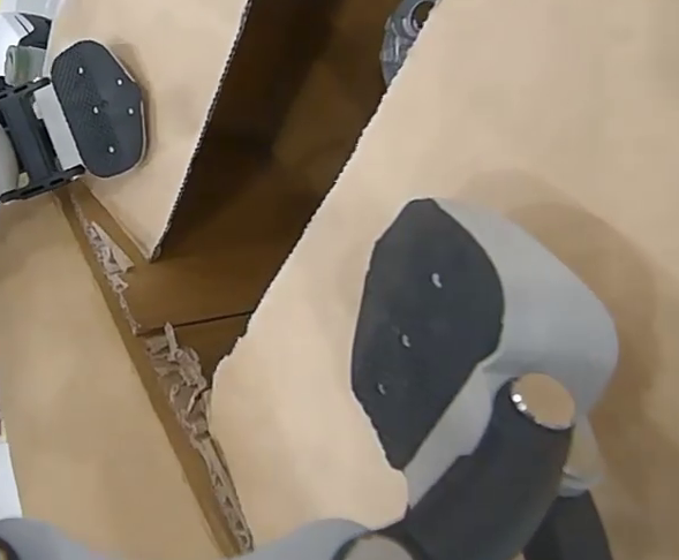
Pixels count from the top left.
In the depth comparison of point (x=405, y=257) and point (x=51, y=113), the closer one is point (x=405, y=257).
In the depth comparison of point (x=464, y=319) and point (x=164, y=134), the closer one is point (x=464, y=319).
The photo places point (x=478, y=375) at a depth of 0.083 m.
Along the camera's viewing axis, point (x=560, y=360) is 0.087 m out.
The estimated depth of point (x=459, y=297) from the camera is 0.091 m.
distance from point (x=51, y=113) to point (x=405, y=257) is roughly 0.197 m
